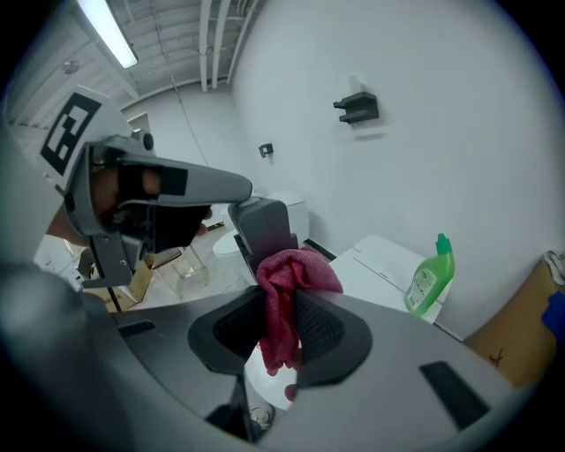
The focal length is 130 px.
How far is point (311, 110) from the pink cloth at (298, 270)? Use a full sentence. Measured point to point, point (311, 110) and the pink cloth at (298, 270) are 950 millimeters apart.
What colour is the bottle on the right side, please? The bottle is green.
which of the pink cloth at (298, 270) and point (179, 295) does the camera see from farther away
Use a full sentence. Between the pink cloth at (298, 270) and point (179, 295), the object deeper in the scene is point (179, 295).
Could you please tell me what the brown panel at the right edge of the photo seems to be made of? Probably cardboard
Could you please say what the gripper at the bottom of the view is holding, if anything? A crumpled pinkish-red cloth
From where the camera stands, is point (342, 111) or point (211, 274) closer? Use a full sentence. Of point (211, 274) and point (342, 111), the one nearer the lens is point (342, 111).
